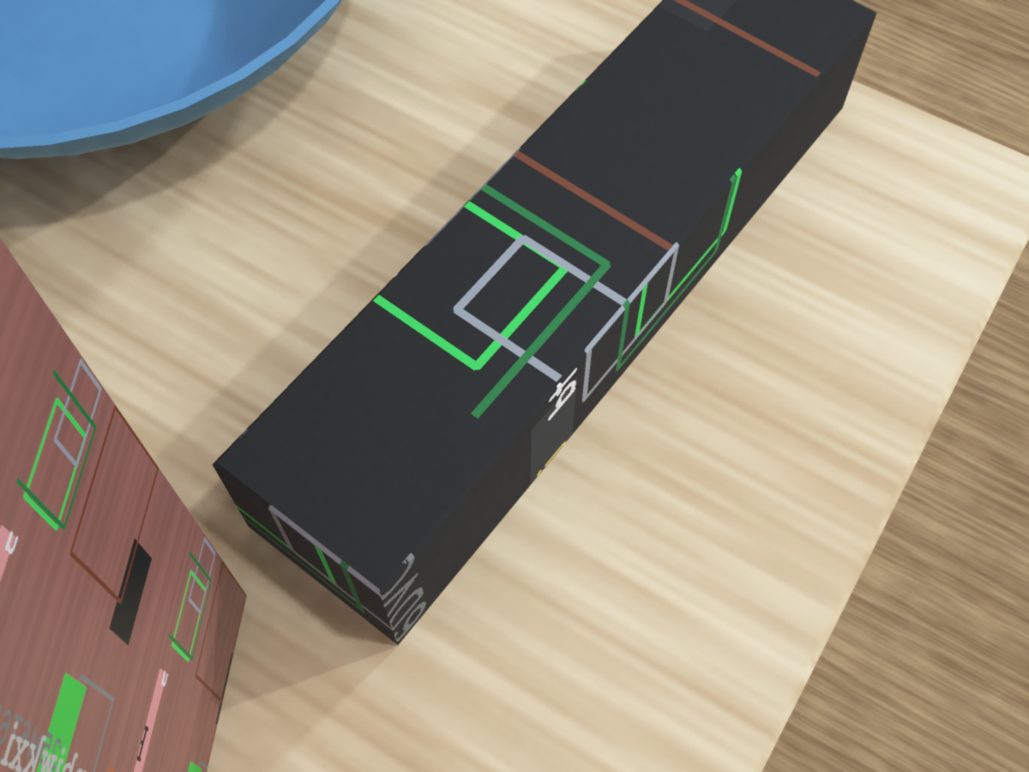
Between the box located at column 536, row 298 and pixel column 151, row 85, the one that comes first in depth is the box located at column 536, row 298.
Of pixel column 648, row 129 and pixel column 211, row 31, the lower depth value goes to pixel column 648, row 129.
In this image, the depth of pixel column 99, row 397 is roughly 0.174 m.
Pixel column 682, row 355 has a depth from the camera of 0.294 m.
